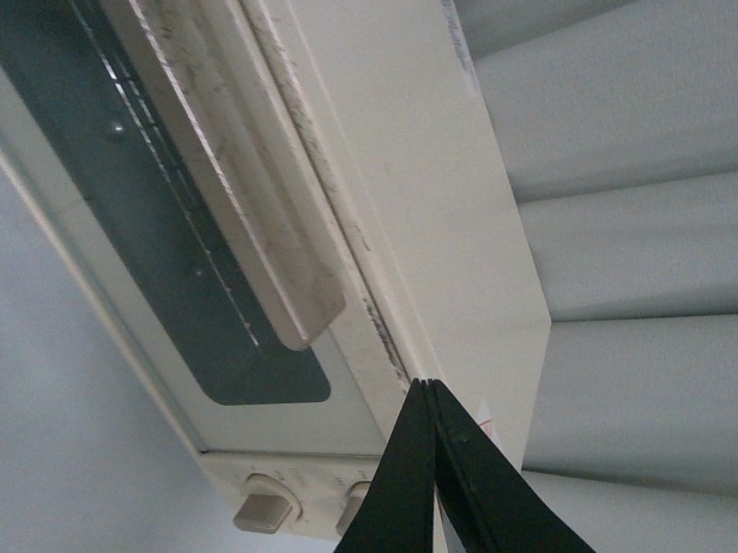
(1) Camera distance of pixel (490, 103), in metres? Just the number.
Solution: 0.311
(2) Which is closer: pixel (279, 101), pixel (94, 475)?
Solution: pixel (279, 101)
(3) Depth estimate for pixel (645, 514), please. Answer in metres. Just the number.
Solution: 0.379
